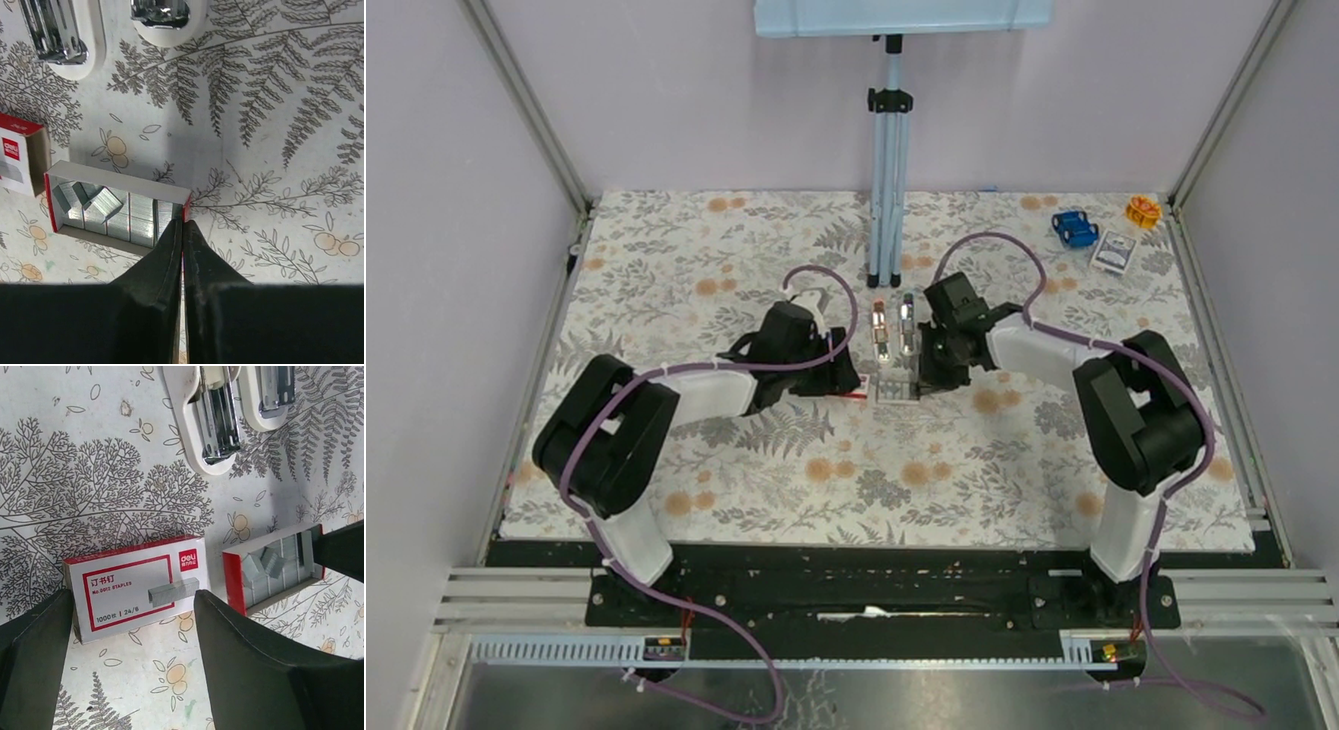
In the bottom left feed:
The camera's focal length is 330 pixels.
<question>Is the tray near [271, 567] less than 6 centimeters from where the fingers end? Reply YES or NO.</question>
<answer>NO</answer>
